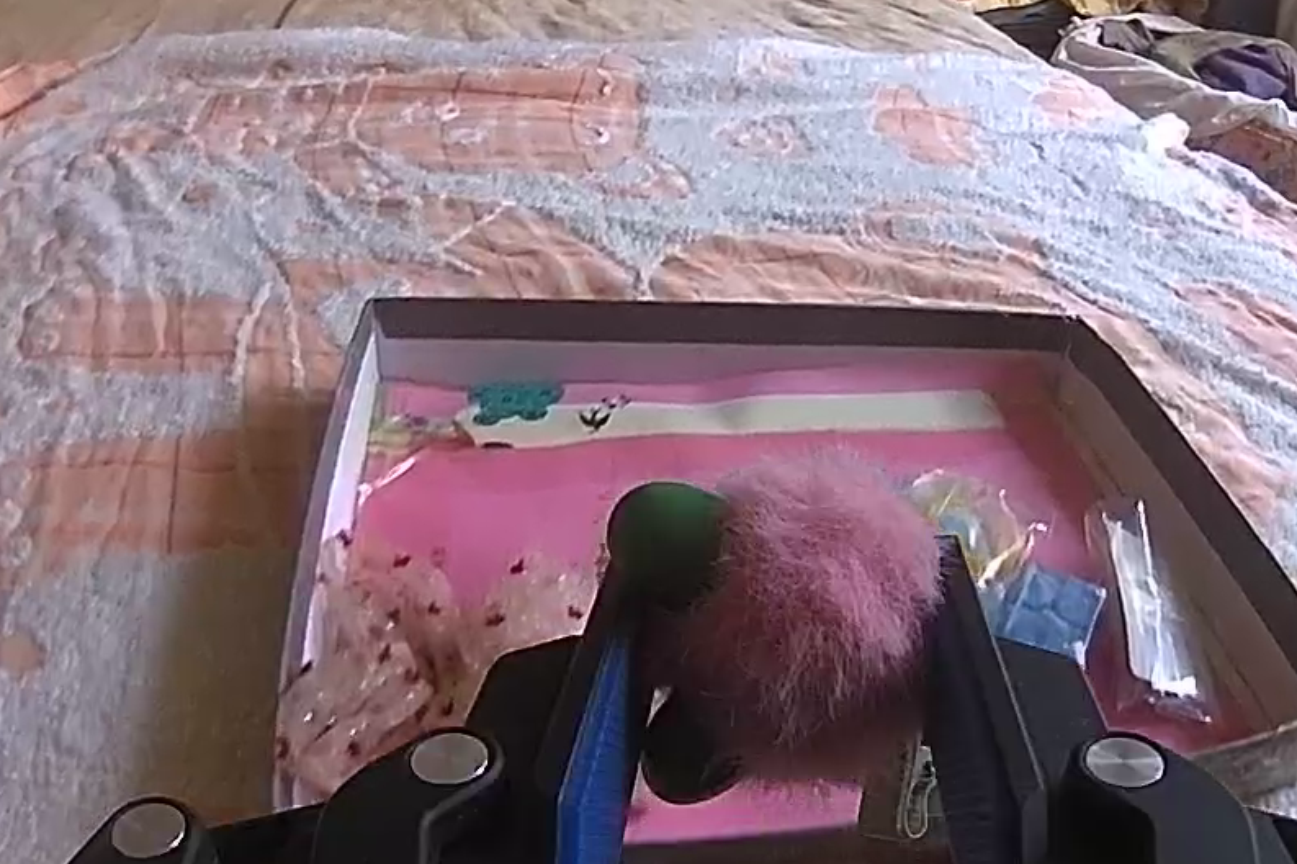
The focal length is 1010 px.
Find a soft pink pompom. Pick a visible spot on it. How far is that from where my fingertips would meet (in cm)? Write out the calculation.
Where the fingertips would meet: pixel (776, 591), depth ≈ 13.1 cm
Soft pink pompom: pixel (803, 642), depth ≈ 9.4 cm
Forward = object depth - fingertip depth = 9.4 - 13.1 = -3.7 cm
Right of the fingertips ≈ 0.3 cm
Down from the fingertips ≈ -0.5 cm
Total distance = √(forward² + right² + down²) = √((-3.7)² + 0.3² + (-0.5)²) = 3.7 cm
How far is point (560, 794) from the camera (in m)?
0.073
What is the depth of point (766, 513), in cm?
10.3
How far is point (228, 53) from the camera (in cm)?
61.0
